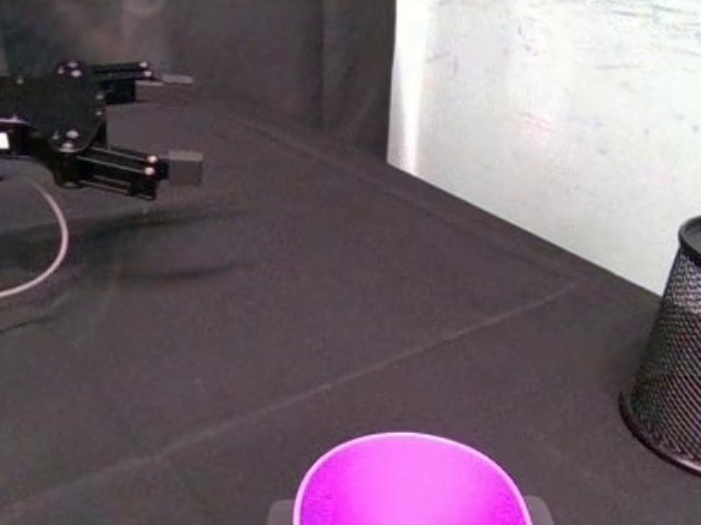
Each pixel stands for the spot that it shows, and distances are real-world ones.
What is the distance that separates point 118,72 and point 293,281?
0.551 feet

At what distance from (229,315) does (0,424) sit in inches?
5.51

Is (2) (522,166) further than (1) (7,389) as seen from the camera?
Yes

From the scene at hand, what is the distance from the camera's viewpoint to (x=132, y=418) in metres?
0.319

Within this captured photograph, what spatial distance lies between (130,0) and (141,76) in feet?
1.482

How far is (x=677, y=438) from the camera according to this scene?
0.302 metres

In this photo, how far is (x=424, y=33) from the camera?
102.3 centimetres

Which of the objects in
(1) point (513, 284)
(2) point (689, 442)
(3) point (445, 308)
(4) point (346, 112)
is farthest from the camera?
(4) point (346, 112)

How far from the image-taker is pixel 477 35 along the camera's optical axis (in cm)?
92.9

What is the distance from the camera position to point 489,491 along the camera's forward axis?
154 millimetres

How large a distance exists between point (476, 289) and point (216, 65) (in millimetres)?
573

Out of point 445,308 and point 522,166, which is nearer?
point 445,308

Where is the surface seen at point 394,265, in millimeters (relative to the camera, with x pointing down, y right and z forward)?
(3, 31, 479)

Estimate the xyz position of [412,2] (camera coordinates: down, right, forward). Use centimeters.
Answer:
(-38.5, 9.3, 102.4)

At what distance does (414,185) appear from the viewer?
0.629 meters

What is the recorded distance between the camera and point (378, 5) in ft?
3.110

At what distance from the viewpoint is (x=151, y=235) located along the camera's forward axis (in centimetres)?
50.8

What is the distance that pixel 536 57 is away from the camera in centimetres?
84.7

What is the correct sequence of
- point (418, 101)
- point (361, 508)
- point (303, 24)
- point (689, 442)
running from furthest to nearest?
point (418, 101)
point (303, 24)
point (689, 442)
point (361, 508)

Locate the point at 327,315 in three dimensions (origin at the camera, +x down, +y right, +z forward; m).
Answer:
(0.033, -0.014, 0.413)

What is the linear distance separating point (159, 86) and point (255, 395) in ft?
0.681

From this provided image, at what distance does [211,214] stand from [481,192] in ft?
1.751

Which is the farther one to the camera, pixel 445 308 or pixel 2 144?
pixel 445 308
